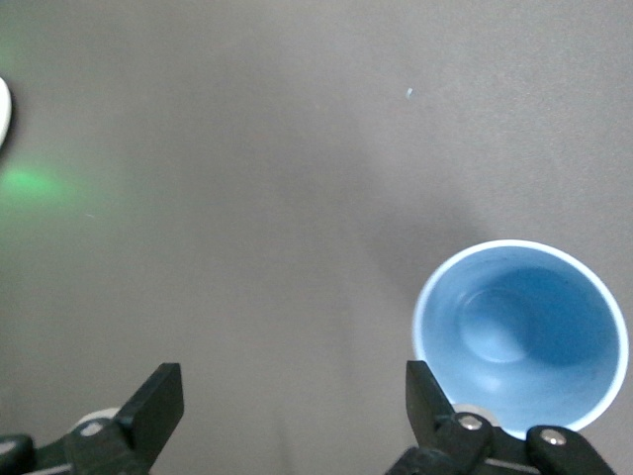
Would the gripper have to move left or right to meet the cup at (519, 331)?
With the gripper as reference, the cup at (519, 331) sits to the right.
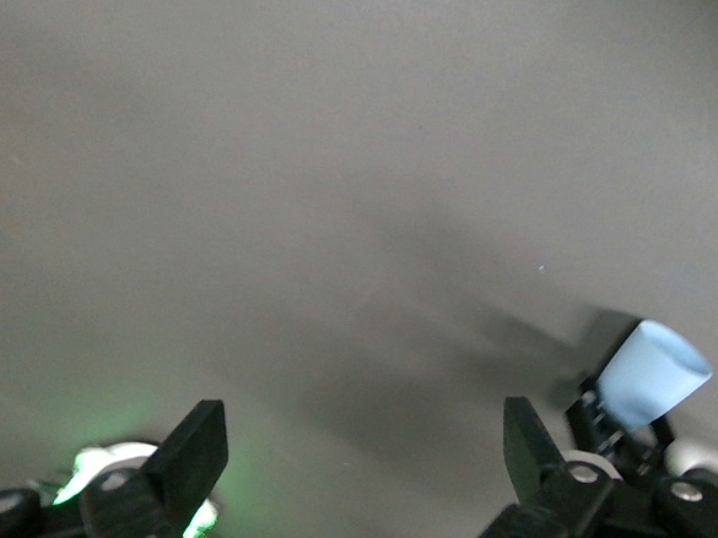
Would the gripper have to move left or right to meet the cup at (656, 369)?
With the gripper as reference, the cup at (656, 369) sits to the right.
